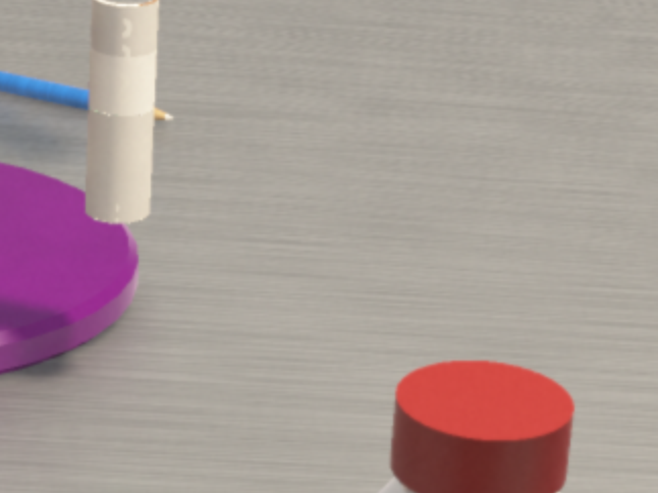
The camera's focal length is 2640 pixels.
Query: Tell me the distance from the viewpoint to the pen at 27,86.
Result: Roughly 993 mm
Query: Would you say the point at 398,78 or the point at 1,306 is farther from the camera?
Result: The point at 398,78
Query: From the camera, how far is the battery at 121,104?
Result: Roughly 740 mm
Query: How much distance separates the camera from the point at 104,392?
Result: Roughly 775 mm
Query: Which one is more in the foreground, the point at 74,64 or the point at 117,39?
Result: The point at 117,39
